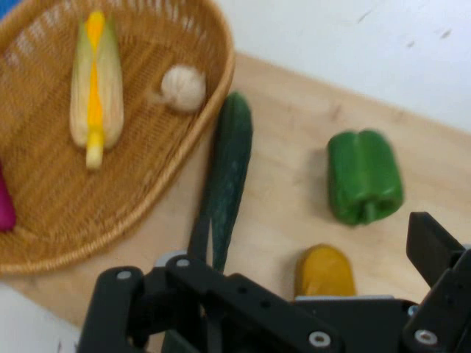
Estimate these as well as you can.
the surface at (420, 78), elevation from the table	0.000 m.
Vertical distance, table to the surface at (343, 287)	0.051 m.
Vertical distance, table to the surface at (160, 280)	0.287 m.
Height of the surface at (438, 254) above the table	0.266 m.
